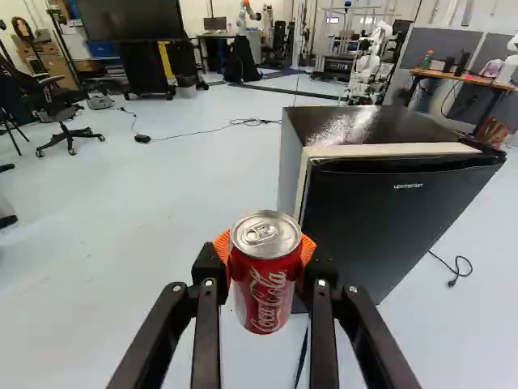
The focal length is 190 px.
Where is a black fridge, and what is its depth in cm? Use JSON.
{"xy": [376, 180], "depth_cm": 44.6}
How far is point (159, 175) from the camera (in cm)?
173.7
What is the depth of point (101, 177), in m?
1.684
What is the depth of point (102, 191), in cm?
153.9
